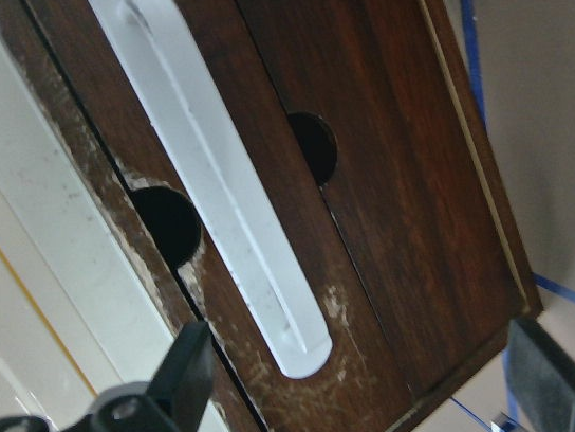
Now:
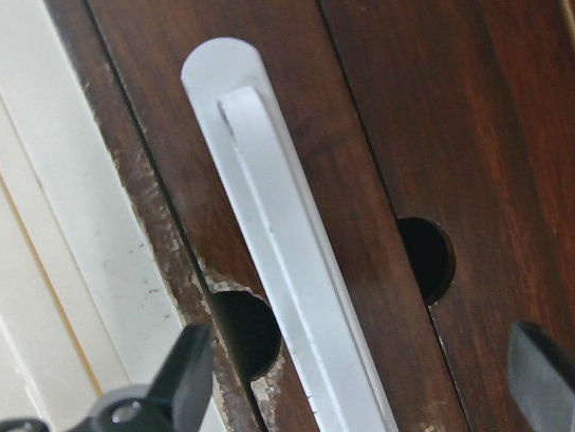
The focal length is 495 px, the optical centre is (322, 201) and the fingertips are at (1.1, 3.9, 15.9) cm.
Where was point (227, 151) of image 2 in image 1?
[136, 51]
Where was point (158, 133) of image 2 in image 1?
[62, 40]
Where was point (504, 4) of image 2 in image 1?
out of view
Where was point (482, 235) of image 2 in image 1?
[355, 125]
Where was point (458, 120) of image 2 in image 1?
[326, 28]
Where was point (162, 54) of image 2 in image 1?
out of view
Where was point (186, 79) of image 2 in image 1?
out of view
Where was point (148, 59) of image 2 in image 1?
out of view
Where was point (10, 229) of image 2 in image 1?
out of view
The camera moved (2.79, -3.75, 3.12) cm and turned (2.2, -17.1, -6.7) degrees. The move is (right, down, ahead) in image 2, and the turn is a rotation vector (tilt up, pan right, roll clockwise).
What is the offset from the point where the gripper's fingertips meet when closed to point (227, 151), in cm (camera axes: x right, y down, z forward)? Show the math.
Same point in image 1: (136, 51)
Lens distortion: small
Corrected for the turn = (136, 51) rotated by (-2.2, 17.1, 6.7) degrees = (309, 69)
Shift in x = 309 - 227 = 82 px
Pixels from centre = 309 - 322 = -13 px
Depth = (focal length * move right - pixels from centre * move ahead) / shift = (495 * 2.79 - (-13) * 3.12) / 82 = (1381.05 - (-40.56)) / 82 = 1421.61 / 82 = 17.3 cm
Right of the camera = (x - centre x) * depth / focal length = (227 - 322) * 17.3 / 495 = -3.3 cm
Down from the camera = (y - centre y) * depth / focal length = (151 - 201) * 17.3 / 495 = -1.7 cm
From the fingertips = (right, down, depth) - fingertips = (-3.3, -1.7, 17.3) - (1.1, 3.9, 15.9) = (-4.4, -5.6, 1.4) cm
Between the fingers? no
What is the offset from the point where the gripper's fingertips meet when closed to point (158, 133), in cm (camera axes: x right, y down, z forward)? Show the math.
Same point in image 1: (62, 40)
Lens distortion: small
Corrected for the turn = (62, 40) rotated by (-2.2, 17.1, 6.7) degrees = (247, 57)
Shift in x = 247 - 158 = 89 px
Pixels from centre = 247 - 322 = -75 px
Depth = (focal length * move right - pixels from centre * move ahead) / shift = (495 * 2.79 - (-75) * 3.12) / 89 = (1381.05 - (-234)) / 89 = 1615.05 / 89 = 18.1 cm
Right of the camera = (x - centre x) * depth / focal length = (158 - 322) * 18.1 / 495 = -6.0 cm
Down from the camera = (y - centre y) * depth / focal length = (133 - 201) * 18.1 / 495 = -2.5 cm
From the fingertips = (right, down, depth) - fingertips = (-6.0, -2.5, 18.1) - (1.1, 3.9, 15.9) = (-7.1, -6.4, 2.2) cm
Between the fingers? no
